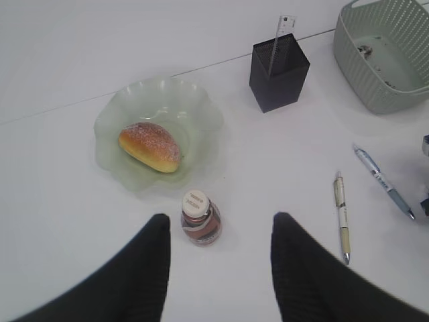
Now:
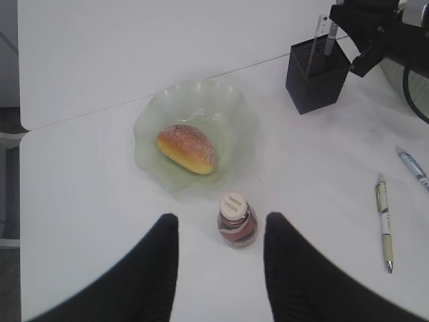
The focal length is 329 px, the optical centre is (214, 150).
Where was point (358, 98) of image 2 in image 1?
[318, 97]
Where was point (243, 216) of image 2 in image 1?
[205, 213]
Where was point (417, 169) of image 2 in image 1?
[372, 165]
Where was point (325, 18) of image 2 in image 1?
[285, 18]
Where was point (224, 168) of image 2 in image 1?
[189, 166]
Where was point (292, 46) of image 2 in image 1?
[254, 45]
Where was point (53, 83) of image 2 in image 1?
[7, 79]
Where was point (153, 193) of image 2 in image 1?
[115, 193]
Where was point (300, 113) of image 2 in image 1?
[263, 111]
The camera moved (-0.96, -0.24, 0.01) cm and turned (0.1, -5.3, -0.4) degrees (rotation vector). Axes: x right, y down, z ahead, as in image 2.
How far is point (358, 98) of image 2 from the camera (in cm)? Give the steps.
In image 1: (318, 97)
Lens distortion: small
With the camera's turn undone = (318, 97) rotated by (-0.1, 5.3, 0.4) degrees = (353, 97)
Shift in x = 353 − 358 = -5 px, too small to triangulate
Depth by eye ≈ 61.1 cm
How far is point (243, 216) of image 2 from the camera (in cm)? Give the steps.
In image 1: (205, 213)
Lens distortion: small
With the camera's turn undone = (205, 213) rotated by (-0.1, 5.3, 0.4) degrees = (235, 214)
Shift in x = 235 − 243 = -8 px, too small to triangulate
Depth by eye ≈ 39.5 cm
